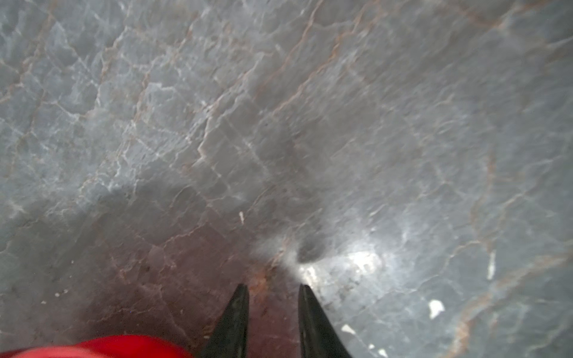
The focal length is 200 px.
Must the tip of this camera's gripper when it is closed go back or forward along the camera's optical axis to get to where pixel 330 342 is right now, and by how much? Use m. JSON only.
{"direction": "back", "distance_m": 0.034}

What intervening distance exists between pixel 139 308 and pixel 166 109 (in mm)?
117

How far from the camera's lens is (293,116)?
0.096 m

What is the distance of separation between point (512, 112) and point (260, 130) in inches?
4.37

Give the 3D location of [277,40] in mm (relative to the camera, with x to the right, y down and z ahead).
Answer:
(1, -59, 91)

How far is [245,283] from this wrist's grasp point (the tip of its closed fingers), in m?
0.028

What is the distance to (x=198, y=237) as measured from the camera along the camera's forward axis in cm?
11.4

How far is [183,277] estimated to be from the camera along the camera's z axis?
0.392 ft

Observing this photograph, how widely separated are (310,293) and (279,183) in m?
0.048

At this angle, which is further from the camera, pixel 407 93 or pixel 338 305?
pixel 338 305

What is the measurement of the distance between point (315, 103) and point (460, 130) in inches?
2.61

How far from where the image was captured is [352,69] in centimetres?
9.0

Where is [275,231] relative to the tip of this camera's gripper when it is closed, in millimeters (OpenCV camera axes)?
(1, -24, 14)

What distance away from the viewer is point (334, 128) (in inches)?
3.77

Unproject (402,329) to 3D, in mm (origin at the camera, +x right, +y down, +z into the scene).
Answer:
(72, 79, 112)

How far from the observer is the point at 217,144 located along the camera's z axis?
0.337ft

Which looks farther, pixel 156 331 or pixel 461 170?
pixel 156 331

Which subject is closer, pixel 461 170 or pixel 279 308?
pixel 461 170

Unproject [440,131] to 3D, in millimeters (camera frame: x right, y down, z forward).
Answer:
(76, -20, 91)

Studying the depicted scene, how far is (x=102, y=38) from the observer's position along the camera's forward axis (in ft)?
0.321

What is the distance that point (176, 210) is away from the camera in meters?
0.112

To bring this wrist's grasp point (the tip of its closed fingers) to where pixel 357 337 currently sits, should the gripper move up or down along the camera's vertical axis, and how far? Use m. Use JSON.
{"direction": "down", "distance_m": 0.036}

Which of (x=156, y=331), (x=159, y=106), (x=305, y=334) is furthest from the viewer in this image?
(x=156, y=331)

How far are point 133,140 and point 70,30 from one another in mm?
56

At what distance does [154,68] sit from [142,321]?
0.468ft

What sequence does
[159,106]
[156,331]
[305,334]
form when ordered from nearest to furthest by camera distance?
[305,334]
[159,106]
[156,331]

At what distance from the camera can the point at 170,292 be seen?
0.123 m
